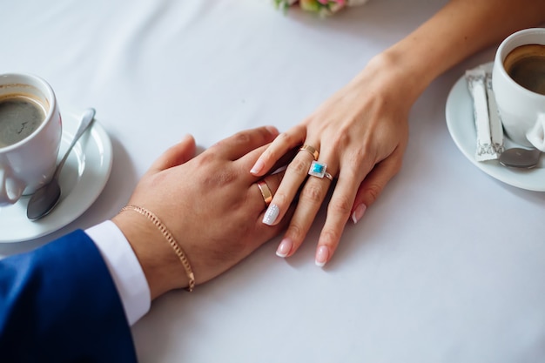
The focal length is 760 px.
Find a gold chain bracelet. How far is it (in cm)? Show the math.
Position in the image: (168, 239)
Edge pixels: (137, 205), (194, 286)
Size in pixels = √((194 − 137)² + (286 − 205)²) = 99 px
Actual size ≈ 8.1 cm
Distance from the camera = focal length × actual size / size in pixels = 760 × 8.1 / 99 = 62.2 cm
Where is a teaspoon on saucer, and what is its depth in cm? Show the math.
Position in the image: (53, 185)
Edge pixels: (32, 219), (92, 109)
Size in pixels = √((92 − 32)² + (219 − 109)²) = 125 px
Actual size ≈ 10.7 cm
Distance from the camera = focal length × actual size / size in pixels = 760 × 10.7 / 125 = 65.1 cm
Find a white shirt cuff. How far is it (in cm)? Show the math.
Position in the image: (123, 269)
Edge pixels: (102, 223), (143, 315)
Size in pixels = √((143 − 102)² + (315 − 223)²) = 101 px
Actual size ≈ 7.9 cm
Distance from the camera = focal length × actual size / size in pixels = 760 × 7.9 / 101 = 59.4 cm
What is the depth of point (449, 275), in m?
0.626
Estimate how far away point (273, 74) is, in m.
0.757
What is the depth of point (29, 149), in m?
0.611
